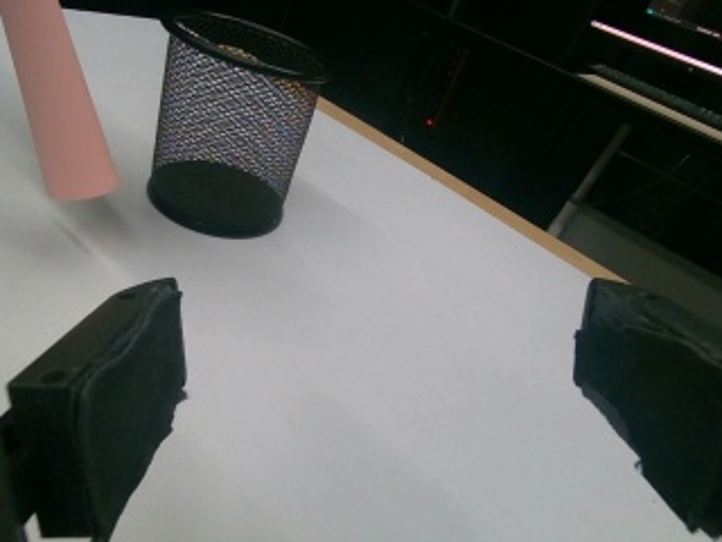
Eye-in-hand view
Prompt: Check whether the distance from the camera to pixel (687,355) exceeds 0.055 m. (Y/N)
Response: Y

Prompt: Would you say pixel (307,400) or the cup at (235,125) is farther from the camera?
Response: The cup at (235,125)

Prompt: So which is further, pixel (125,80) or pixel (492,312)?
Response: Pixel (125,80)

Prompt: Pixel (596,385) is how far from the camera?
Response: 0.089 m

Prompt: Pixel (540,371) closer than pixel (693,193)? (Y/N)
Response: Y

